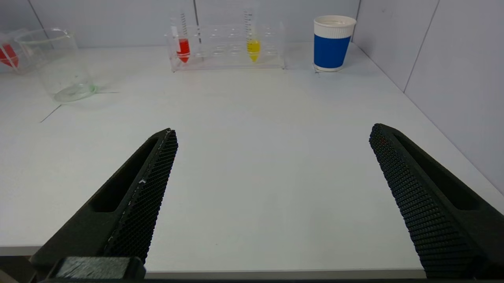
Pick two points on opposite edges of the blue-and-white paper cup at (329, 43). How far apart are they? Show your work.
Actual span ≈ 6.2 cm
Endpoints: (314, 43), (348, 43)
Span in pixels = 348 - 314 = 34 px
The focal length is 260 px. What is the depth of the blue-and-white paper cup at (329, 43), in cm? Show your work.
Depth = focal length · actual span / span in pixels = 260 · 6.2 / 34 = 47.4 cm
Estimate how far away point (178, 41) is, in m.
0.500
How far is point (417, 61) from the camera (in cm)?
39.5
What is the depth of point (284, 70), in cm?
52.0
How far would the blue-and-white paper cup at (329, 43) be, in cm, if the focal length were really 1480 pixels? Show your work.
Depth = focal length · actual span / span in pixels = 1480 · 6.2 / 34 = 269.9 cm
